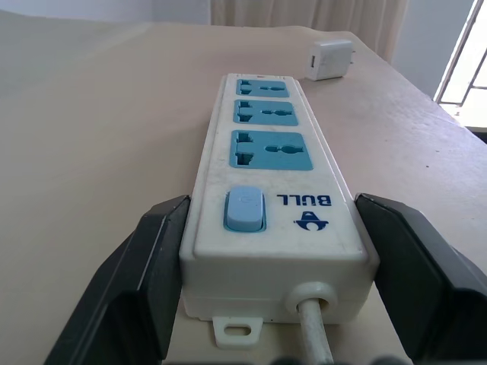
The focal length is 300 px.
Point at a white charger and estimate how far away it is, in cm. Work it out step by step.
Position in the image: (330, 57)
Opposite edges: (329, 41), (329, 77)
Apparent size = 77 - 41 = 36 px
Real size ≈ 3.6 cm
Depth = focal length · real size / apparent size = 300 · 3.6 / 36 = 30.0 cm
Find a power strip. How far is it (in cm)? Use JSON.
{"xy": [276, 239], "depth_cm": 8.7}
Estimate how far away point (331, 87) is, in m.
0.304
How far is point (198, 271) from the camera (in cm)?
8.4
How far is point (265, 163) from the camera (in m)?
0.121
